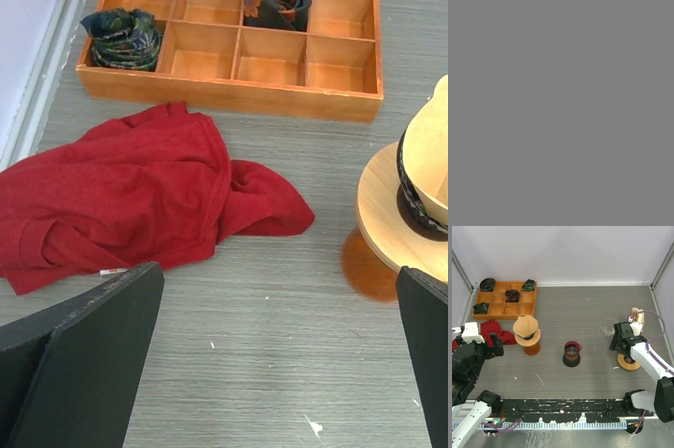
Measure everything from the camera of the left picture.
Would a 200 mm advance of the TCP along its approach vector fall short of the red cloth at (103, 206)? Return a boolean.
False
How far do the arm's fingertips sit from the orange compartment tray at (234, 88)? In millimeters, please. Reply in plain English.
About 356 mm.
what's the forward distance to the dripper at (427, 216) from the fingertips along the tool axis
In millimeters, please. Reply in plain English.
The dripper at (427, 216): 82 mm.
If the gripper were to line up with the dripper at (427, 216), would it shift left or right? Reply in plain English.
Confirmed: right.
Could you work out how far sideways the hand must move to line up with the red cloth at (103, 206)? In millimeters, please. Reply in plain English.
162 mm to the left, more or less.
